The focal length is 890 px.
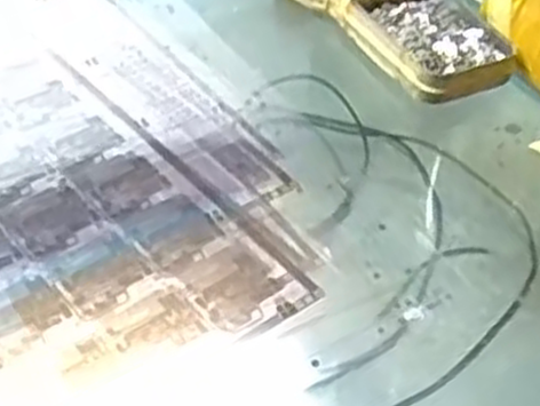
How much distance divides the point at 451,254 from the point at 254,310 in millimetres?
309

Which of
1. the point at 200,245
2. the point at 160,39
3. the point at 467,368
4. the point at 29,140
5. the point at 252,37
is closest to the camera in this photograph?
the point at 200,245

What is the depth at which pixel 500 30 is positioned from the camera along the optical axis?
18.93 inches

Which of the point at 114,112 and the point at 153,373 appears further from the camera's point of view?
the point at 114,112

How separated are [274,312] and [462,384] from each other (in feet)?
0.767

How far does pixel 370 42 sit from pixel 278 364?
0.220 meters

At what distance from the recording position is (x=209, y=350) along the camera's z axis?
0.331 metres

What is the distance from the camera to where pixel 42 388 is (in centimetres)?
31.5

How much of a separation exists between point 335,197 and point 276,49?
22.5cm

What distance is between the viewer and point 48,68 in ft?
1.499

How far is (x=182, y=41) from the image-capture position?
19.13 inches

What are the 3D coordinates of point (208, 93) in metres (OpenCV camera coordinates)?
(-0.031, -0.056, 0.452)

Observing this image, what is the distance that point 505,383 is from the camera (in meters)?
0.544

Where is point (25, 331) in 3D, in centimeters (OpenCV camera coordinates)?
(-9.0, 4.7, 33.3)

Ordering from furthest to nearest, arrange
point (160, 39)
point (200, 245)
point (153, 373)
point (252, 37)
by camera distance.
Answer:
point (252, 37)
point (160, 39)
point (200, 245)
point (153, 373)

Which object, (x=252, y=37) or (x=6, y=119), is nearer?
(x=6, y=119)

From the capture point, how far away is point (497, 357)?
554 mm

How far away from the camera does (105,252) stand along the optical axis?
364mm

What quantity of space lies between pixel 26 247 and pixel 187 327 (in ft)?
0.253

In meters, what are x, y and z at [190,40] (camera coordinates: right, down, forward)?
(-0.044, -0.089, 0.488)

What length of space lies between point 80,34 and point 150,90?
6.4 centimetres

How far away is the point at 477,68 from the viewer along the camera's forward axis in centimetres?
45.6

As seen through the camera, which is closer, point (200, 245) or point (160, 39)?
point (200, 245)
